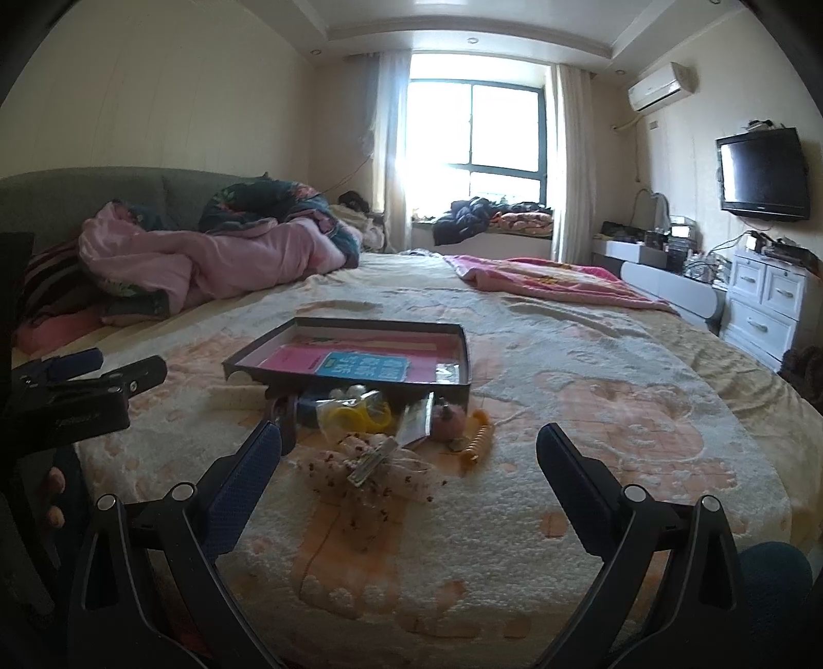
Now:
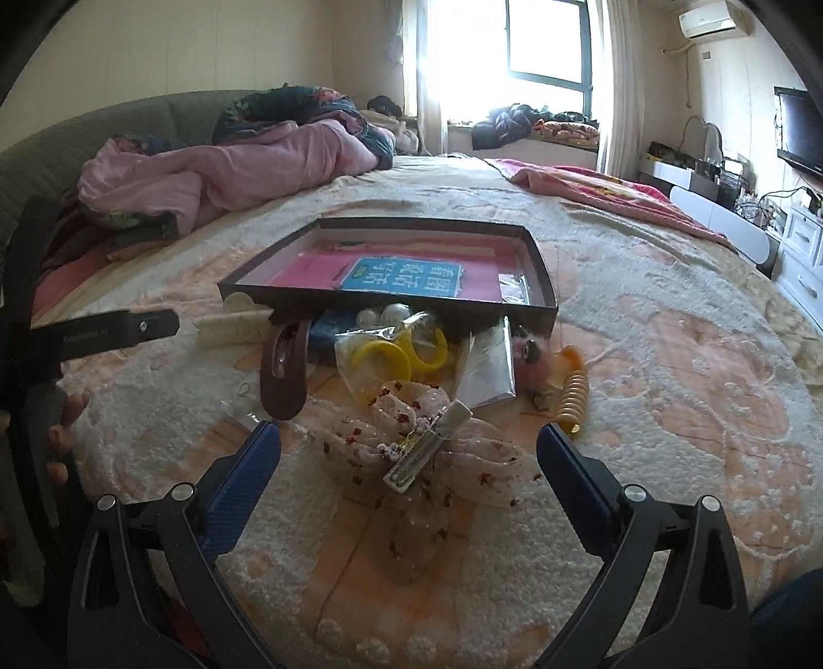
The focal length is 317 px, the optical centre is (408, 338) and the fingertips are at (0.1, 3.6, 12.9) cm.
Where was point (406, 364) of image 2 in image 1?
[362, 423]
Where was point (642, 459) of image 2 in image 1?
[532, 479]
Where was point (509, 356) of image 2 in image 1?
[429, 416]
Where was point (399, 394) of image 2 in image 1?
[357, 436]
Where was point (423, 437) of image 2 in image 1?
[370, 456]
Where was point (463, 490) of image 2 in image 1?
[396, 489]
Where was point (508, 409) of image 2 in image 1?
[431, 451]
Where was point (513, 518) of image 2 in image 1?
[432, 512]
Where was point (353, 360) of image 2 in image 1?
[328, 417]
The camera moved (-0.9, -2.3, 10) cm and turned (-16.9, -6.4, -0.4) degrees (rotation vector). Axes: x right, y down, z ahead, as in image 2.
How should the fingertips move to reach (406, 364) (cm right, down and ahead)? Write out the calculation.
Match in image 1: (362, 423)
Lens distortion: too large to triangulate
Depth ≈ 18.8 cm
Right of the camera = (x − centre x) × depth / focal length = (406 − 408) × 18.8 / 317 = -0.1 cm
Down from the camera = (y − centre y) × depth / focal length = (364 − 338) × 18.8 / 317 = 1.5 cm
Offset = (right, down, depth) − fingertips = (-0.1, 1.5, 18.8) − (0.1, 3.6, 12.9) = (-0.2, -2.1, 5.9) cm
Between the fingers? no
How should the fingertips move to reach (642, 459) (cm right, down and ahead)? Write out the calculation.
Match in image 1: (532, 479)
Lens distortion: too large to triangulate
Depth ≈ 13.7 cm
Right of the camera ≈ 13.7 cm
Down from the camera ≈ 7.1 cm
Offset = (right, down, depth) − fingertips = (13.7, 7.1, 13.7) − (0.1, 3.6, 12.9) = (13.6, 3.5, 0.8) cm
Between the fingers? no
